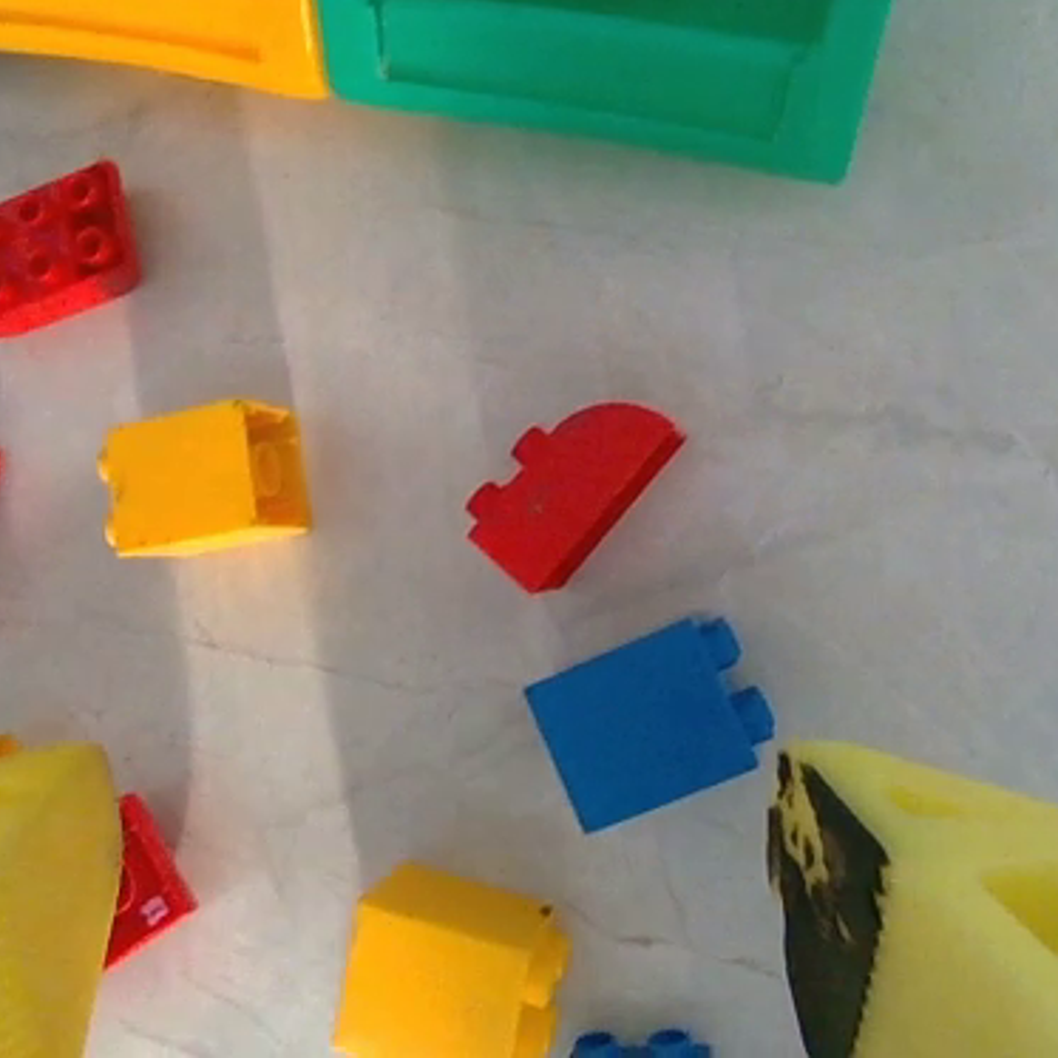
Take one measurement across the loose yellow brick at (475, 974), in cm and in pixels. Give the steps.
True size: about 4.6 cm
Edge pixels: (346, 955), (559, 988)
Size in pixels = sqrt((559 - 346)^2 + (988 - 955)^2) = 216 px
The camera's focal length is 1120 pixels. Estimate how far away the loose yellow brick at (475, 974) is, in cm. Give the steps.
Depth = focal length * true size / size in pixels = 1120 * 4.6 / 216 = 23.9 cm
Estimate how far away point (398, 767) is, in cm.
27.2
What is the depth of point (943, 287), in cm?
24.9
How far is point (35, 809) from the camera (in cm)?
7.7
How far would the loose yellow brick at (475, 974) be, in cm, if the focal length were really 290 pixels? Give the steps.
Depth = focal length * true size / size in pixels = 290 * 4.6 / 216 = 6.2 cm
